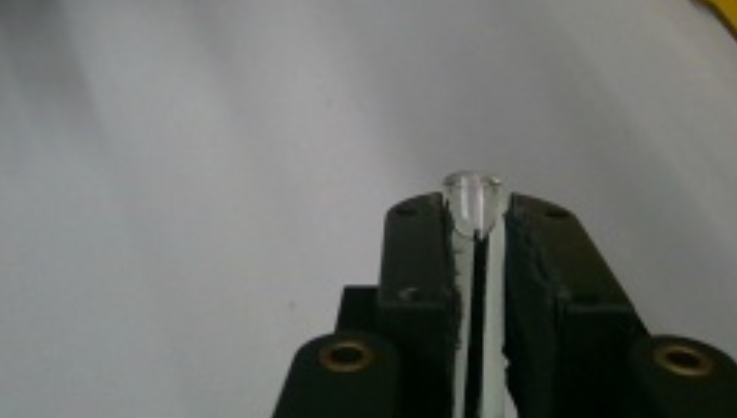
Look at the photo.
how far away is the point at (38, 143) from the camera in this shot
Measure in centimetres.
24.7 centimetres
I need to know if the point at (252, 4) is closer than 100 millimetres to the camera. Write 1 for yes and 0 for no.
0
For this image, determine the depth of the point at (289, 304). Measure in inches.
8.5 inches
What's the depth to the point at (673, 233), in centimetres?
21.2 centimetres
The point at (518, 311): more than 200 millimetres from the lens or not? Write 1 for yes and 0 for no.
0
